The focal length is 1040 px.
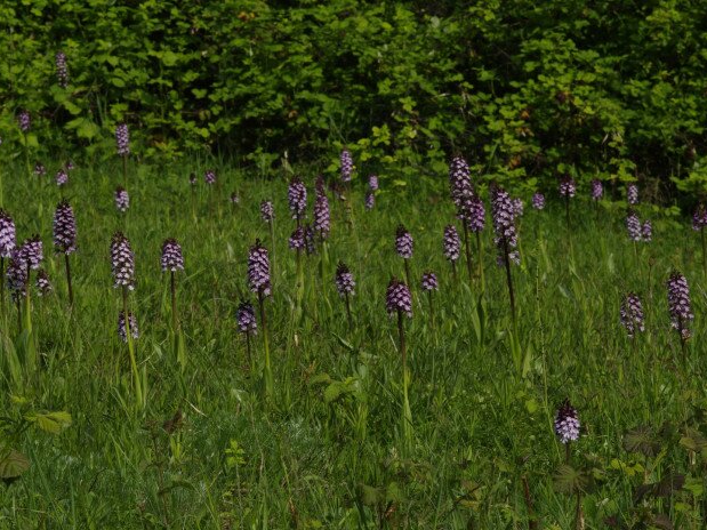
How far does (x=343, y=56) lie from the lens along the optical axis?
954 centimetres

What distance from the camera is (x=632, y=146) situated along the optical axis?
885cm

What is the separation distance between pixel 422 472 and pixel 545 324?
2.11 m

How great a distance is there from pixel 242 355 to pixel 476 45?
595cm

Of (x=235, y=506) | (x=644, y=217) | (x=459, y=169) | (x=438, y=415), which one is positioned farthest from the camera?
(x=644, y=217)

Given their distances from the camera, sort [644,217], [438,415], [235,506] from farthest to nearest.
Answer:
[644,217] > [438,415] > [235,506]

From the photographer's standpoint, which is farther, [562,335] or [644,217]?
[644,217]

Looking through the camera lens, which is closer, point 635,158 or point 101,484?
point 101,484

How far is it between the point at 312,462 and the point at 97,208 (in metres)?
4.15

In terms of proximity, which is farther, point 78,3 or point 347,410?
point 78,3

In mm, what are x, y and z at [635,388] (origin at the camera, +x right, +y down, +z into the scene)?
(1036, 455, 3842)

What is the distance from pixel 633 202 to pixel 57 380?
4667 mm

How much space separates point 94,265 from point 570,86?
4.84 meters

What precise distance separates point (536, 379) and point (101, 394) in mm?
1670

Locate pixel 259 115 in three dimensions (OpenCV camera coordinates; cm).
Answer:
(-85, -135, 945)

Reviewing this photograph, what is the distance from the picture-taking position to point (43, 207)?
674cm

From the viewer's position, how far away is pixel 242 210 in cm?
730

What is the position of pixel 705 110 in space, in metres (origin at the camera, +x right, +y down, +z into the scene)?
(2.87, -1.26, 8.53)

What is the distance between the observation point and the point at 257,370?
12.9 feet

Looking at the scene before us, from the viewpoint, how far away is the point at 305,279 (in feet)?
17.1

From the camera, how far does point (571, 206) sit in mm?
8262

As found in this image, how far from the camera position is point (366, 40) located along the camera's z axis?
9158 mm

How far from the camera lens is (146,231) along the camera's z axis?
20.6 ft
